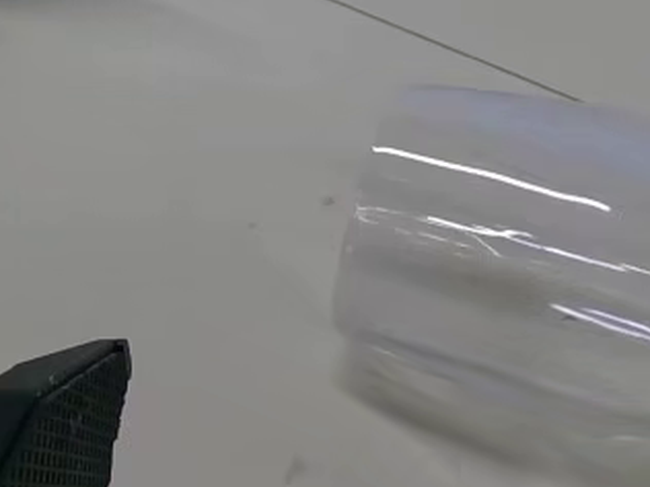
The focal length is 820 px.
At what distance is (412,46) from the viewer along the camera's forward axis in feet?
1.23

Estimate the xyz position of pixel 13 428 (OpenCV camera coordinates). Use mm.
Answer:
(-27, 16, 69)

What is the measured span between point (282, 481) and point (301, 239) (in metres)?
0.09

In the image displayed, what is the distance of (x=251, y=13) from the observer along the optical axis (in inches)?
15.42

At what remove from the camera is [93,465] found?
8.7 centimetres

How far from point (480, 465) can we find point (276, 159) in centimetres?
13.4

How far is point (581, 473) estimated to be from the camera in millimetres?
171

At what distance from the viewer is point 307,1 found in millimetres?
414

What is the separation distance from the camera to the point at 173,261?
21.9 cm

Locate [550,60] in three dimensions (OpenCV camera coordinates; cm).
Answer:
(10.3, -8.3, 37.5)

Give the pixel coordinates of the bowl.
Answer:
(576, 278)

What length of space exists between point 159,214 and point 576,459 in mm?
133

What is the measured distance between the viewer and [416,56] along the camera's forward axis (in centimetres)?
36.4

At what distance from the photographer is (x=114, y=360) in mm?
96
